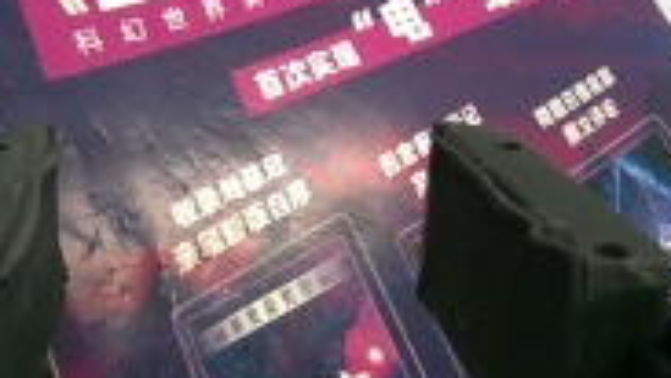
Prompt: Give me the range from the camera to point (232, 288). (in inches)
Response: 5.4 in.

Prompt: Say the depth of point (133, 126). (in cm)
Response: 13.7 cm.

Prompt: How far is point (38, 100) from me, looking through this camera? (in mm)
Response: 129 mm.

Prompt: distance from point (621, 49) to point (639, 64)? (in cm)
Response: 0.6 cm.

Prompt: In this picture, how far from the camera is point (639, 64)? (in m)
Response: 0.221 m.

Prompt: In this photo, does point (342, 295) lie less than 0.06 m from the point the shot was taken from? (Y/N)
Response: N.

